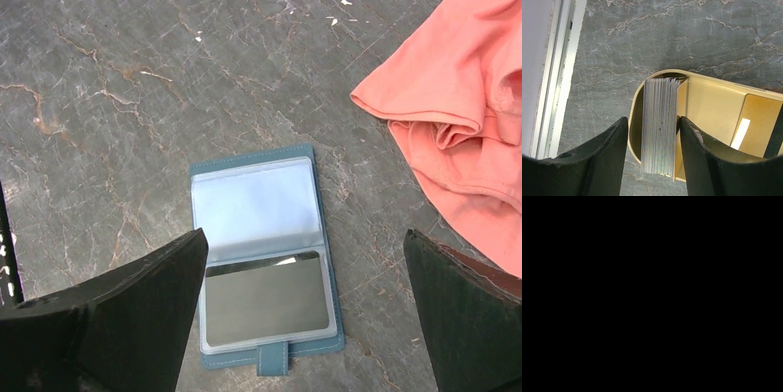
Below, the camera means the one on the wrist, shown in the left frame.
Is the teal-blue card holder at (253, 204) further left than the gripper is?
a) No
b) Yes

b)

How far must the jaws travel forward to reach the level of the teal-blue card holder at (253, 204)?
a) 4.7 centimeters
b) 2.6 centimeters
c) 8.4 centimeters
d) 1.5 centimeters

c)

